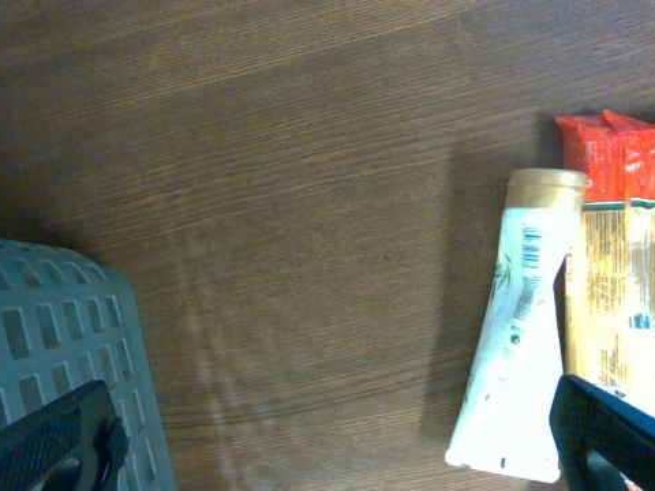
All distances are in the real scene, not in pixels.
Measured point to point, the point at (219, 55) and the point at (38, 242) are 21.7 centimetres apart.
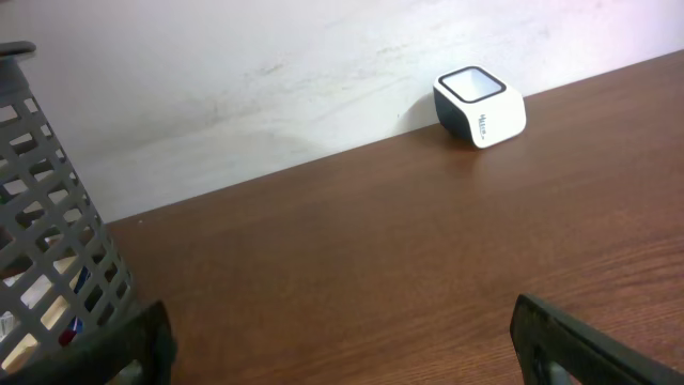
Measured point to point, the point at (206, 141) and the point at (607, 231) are 57.9 centimetres apart.
